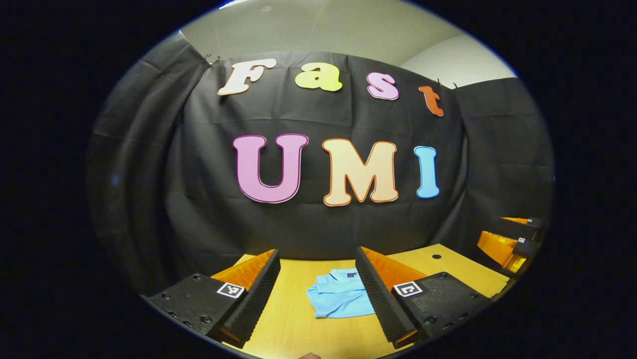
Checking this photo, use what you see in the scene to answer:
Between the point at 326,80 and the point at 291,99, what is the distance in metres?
0.226

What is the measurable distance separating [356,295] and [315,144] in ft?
2.114

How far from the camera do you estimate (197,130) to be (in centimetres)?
56.2

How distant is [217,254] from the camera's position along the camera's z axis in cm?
58.5

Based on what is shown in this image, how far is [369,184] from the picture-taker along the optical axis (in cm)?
62.6

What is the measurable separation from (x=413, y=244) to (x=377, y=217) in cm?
31.6

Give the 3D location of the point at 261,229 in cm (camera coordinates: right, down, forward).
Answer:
(-24.4, 23.1, 62.3)

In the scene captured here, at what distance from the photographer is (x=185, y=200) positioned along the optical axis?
554mm

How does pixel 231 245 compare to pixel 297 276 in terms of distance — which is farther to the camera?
pixel 231 245

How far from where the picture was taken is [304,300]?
37.2 centimetres

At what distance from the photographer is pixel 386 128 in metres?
0.638

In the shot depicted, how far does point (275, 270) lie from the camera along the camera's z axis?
4.57 inches

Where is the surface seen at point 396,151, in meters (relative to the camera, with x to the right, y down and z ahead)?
(0.346, -0.153, 0.632)

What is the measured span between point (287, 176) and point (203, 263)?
684 mm

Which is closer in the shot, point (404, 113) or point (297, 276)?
point (297, 276)

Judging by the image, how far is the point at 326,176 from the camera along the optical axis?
61.7cm

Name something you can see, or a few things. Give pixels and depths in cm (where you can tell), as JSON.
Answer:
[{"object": "light blue shirt", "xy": [340, 295], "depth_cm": 38.8}, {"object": "black cloth wall", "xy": [199, 199], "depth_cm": 58.0}, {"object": "wooden tabletop", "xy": [283, 319]}]
